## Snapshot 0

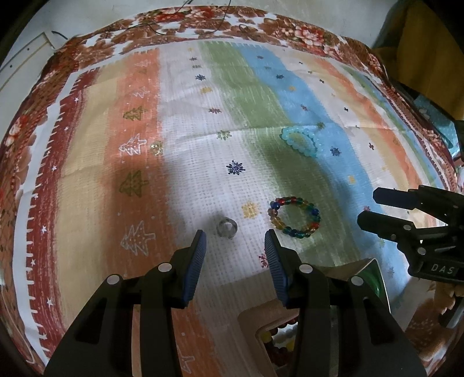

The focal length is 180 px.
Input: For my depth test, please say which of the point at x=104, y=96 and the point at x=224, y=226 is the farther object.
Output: the point at x=104, y=96
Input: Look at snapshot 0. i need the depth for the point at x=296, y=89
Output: 34.8 cm
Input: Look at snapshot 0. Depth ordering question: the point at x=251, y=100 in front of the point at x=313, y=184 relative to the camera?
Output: no
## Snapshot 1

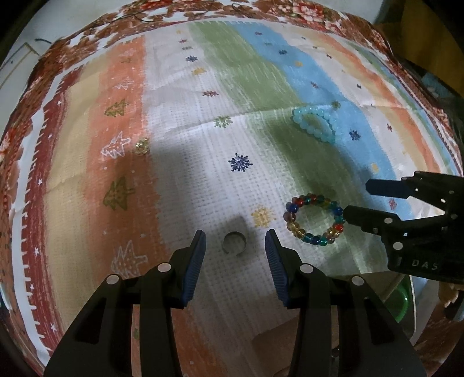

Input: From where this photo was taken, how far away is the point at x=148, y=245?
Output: 14.2 cm
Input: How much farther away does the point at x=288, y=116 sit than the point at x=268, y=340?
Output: 9.4 cm
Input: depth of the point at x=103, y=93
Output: 20.6 cm
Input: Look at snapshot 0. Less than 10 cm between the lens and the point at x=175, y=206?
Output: no
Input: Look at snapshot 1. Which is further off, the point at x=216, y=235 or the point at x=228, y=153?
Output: the point at x=228, y=153
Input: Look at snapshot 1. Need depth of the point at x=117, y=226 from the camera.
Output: 14.5 cm
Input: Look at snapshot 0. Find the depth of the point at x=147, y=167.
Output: 21.1 cm
